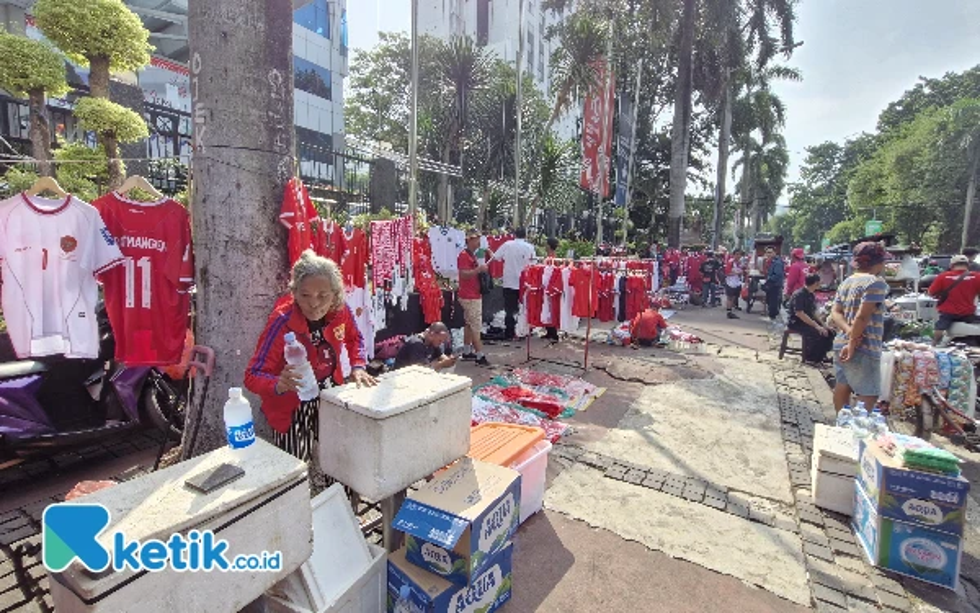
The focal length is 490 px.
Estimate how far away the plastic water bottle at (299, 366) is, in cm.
261.5
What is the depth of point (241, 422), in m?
2.162
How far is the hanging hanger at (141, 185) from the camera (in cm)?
344.3
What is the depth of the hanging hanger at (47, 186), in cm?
333.2
